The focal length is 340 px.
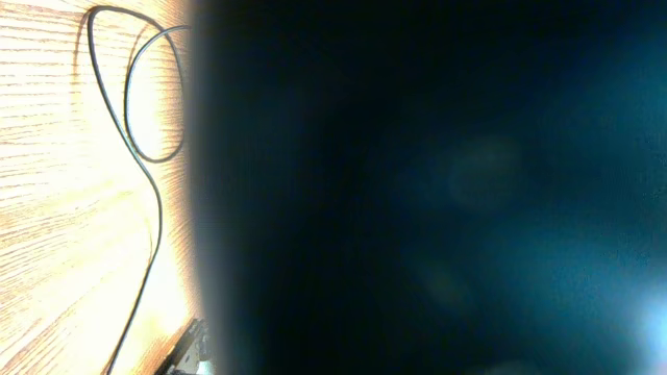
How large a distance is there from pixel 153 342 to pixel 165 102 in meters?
0.35

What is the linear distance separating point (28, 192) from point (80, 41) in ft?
0.51

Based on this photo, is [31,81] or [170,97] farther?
[170,97]

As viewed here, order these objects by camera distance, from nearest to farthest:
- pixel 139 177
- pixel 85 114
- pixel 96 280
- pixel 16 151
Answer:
pixel 16 151, pixel 85 114, pixel 96 280, pixel 139 177

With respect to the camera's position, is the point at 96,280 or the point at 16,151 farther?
the point at 96,280

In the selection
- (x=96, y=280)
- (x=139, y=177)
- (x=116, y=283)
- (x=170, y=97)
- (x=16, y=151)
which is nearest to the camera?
(x=16, y=151)

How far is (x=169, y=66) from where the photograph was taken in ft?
1.61

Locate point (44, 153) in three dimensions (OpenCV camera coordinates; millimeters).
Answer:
(-259, -32, 298)

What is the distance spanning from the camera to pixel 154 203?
47.6 centimetres

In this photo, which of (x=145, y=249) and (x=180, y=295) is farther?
(x=180, y=295)

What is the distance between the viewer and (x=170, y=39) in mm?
488

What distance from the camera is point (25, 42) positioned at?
0.28 m

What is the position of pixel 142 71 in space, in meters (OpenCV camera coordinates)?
(-0.246, -0.150, 0.427)

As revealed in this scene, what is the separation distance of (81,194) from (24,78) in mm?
117

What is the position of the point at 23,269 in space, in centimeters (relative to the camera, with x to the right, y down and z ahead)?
(-26.6, 6.8, 28.5)

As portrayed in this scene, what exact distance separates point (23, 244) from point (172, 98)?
0.944 ft

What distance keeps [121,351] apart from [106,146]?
25.7 centimetres

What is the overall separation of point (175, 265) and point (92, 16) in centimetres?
36.6

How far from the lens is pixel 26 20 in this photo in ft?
0.90

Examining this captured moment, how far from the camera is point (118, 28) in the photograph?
1.245ft

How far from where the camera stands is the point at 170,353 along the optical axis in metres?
0.55

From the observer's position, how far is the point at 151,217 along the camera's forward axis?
1.549 feet

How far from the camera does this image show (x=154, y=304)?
0.49 meters
